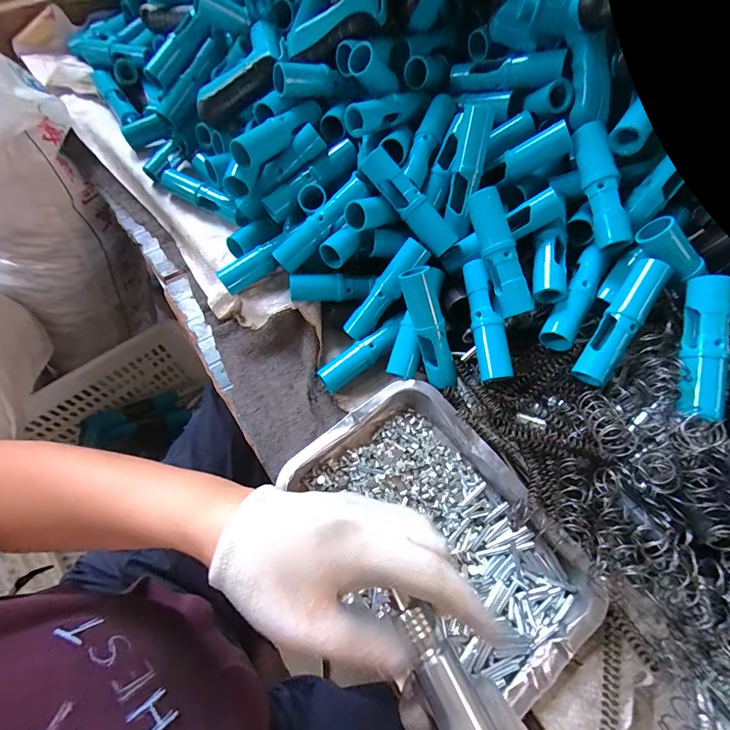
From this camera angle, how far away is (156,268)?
0.491 meters

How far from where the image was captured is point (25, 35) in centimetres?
62.6

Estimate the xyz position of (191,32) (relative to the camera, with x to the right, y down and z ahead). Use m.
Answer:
(-0.217, -0.415, 0.466)

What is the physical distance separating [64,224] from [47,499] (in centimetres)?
53.2

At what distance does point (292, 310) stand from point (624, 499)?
1.202ft

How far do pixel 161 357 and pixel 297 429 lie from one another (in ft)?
1.954

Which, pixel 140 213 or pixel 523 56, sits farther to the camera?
pixel 140 213

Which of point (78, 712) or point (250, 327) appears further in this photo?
point (250, 327)

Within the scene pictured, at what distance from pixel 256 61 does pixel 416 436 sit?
17.43 inches

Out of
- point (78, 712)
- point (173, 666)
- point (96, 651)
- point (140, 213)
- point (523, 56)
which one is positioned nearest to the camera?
point (78, 712)

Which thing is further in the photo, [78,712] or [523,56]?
[523,56]

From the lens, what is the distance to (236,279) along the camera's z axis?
1.343 ft

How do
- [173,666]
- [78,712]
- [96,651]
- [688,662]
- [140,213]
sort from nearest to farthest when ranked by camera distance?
[78,712]
[96,651]
[173,666]
[688,662]
[140,213]

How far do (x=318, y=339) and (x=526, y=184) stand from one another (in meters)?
0.279

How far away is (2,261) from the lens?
25.83 inches

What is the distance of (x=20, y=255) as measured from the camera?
0.627m

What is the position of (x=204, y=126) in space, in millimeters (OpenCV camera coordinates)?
(-206, -306, 478)

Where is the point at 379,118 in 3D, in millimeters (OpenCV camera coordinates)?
(15, -257, 389)

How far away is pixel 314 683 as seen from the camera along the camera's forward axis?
450 millimetres

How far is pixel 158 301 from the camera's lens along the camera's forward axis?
117.6 cm

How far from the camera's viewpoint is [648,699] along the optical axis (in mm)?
294

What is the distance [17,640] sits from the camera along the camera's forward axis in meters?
0.205

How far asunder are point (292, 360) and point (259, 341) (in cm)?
4.4
